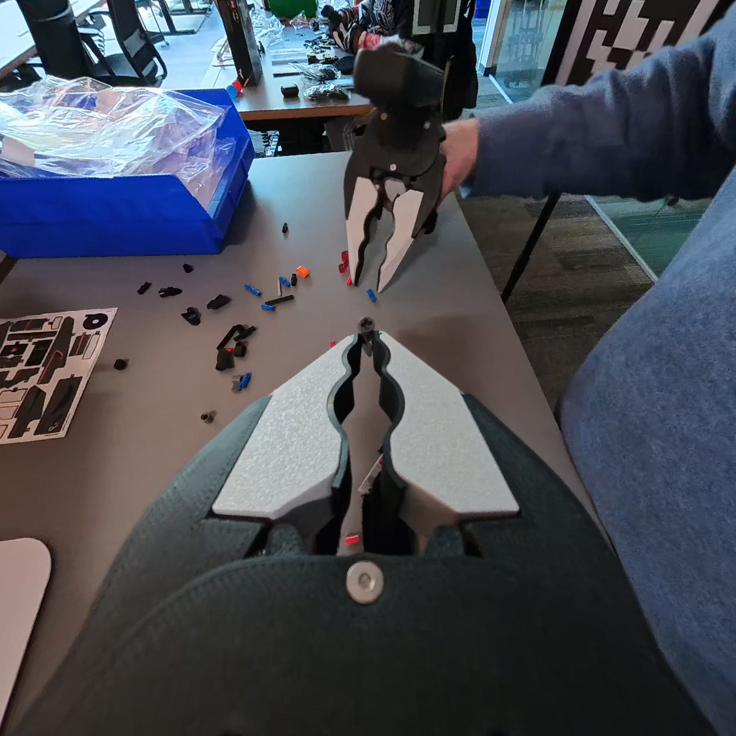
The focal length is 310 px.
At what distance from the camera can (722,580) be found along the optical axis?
0.467 feet

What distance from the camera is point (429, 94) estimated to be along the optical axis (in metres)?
0.246

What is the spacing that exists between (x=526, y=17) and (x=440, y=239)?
4.235 m

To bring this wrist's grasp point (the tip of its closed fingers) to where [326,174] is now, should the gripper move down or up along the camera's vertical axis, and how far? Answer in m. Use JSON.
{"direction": "up", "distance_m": 0.287}

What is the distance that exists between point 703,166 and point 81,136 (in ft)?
2.064

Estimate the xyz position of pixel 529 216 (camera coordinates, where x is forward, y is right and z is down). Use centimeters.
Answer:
(201.5, 105.4, -98.9)

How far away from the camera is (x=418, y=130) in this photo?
0.274m

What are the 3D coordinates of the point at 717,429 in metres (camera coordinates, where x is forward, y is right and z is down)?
(0.150, 0.170, 0.030)

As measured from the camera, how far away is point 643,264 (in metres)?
1.731

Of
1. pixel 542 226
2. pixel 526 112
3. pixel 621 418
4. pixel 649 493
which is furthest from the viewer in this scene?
pixel 542 226

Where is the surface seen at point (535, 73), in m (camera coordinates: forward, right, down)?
(3.080, 1.673, -2.938)

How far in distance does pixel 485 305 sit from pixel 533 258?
1.771m

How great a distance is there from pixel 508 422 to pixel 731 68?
33.1 centimetres

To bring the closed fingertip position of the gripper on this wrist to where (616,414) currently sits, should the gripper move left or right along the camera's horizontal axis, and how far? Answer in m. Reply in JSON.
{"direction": "right", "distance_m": 0.166}

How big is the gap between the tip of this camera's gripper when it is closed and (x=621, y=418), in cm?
18.0

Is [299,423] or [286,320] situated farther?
[286,320]

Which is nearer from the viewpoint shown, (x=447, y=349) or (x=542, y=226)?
(x=447, y=349)

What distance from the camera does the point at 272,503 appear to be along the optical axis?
6.5cm

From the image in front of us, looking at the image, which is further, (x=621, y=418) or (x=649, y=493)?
(x=621, y=418)

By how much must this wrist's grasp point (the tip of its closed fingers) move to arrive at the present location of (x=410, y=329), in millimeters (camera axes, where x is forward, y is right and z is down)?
(170, 44, -24)

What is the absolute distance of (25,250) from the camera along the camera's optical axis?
0.380 metres

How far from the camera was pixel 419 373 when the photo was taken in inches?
4.14

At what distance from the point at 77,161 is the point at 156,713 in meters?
0.452

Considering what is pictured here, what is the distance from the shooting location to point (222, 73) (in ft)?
4.910

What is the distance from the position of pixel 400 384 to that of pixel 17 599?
305 millimetres

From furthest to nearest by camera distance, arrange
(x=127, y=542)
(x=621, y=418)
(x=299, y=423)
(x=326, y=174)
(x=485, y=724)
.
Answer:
(x=326, y=174) → (x=621, y=418) → (x=299, y=423) → (x=127, y=542) → (x=485, y=724)

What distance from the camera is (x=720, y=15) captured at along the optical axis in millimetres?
468
